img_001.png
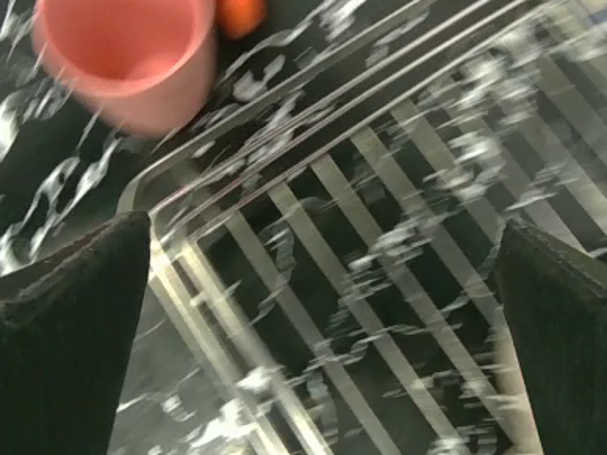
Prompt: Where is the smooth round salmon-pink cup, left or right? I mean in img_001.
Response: Left.

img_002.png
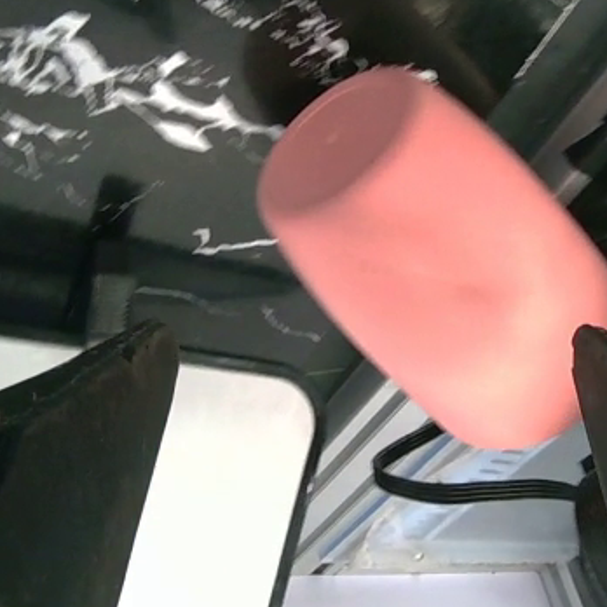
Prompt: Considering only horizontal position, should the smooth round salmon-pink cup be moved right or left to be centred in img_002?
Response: Left.

